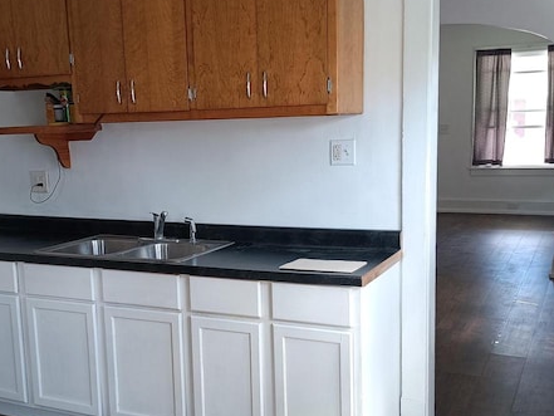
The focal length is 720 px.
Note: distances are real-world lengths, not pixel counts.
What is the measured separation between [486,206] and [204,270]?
313 inches

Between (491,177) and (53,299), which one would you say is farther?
(491,177)

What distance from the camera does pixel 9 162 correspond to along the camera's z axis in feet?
12.5

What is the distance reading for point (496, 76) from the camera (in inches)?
382

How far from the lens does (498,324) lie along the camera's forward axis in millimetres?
4792

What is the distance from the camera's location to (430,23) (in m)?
2.85

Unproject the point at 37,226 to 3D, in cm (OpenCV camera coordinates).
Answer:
(-127, 10, 375)

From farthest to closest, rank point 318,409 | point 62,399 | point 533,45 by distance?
1. point 533,45
2. point 62,399
3. point 318,409

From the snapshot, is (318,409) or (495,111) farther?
(495,111)

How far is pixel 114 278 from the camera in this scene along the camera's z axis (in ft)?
9.55

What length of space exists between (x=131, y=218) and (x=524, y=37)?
24.3ft

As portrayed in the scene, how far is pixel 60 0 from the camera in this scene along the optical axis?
123 inches

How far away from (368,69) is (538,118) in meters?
7.45

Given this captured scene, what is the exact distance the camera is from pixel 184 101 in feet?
9.69

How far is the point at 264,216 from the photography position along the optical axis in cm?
324

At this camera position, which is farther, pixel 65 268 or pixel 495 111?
pixel 495 111

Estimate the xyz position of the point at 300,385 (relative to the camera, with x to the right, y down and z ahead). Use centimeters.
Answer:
(9, 65, 262)

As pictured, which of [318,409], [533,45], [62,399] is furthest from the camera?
[533,45]

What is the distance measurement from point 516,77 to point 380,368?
7.80 metres

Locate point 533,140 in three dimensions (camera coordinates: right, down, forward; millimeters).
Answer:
(3369, -887, 9803)

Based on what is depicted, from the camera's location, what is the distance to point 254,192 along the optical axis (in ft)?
10.6

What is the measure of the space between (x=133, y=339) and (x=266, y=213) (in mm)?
815

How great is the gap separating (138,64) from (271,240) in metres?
0.95
